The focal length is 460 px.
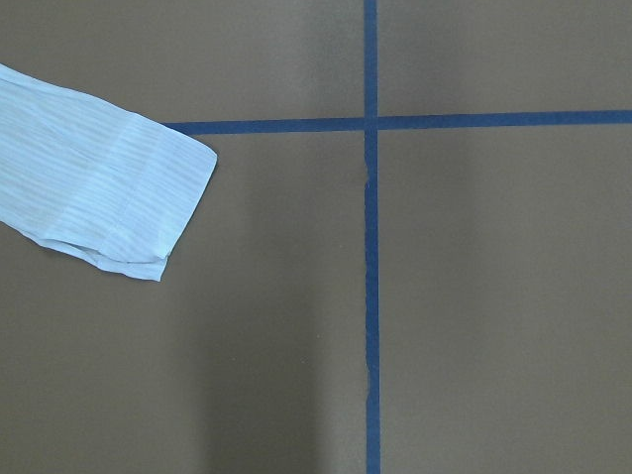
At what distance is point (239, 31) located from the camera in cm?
35.7

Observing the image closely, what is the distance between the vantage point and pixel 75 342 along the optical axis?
0.36m

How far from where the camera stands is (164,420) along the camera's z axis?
34.8 centimetres

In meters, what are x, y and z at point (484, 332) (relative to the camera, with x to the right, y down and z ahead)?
(0.123, 0.069, 0.332)

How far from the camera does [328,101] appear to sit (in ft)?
1.14

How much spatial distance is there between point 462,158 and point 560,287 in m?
0.12

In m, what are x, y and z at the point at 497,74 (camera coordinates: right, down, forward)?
(0.135, -0.120, 0.339)

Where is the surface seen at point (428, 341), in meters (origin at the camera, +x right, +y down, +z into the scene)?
(0.082, 0.076, 0.335)

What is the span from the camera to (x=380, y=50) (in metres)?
0.35

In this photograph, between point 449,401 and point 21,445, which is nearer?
point 449,401

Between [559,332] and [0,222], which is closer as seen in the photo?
[559,332]

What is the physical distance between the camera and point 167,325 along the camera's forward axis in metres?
0.35

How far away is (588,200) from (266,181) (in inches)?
9.31

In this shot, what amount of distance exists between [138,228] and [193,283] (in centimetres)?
6.0

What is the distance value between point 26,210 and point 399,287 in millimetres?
297

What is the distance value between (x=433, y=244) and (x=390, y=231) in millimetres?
33

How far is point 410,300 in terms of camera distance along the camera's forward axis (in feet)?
1.11

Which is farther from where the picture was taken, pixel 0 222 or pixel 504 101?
pixel 0 222

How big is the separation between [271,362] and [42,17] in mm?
334

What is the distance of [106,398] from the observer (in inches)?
13.88

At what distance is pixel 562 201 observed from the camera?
1.090 feet
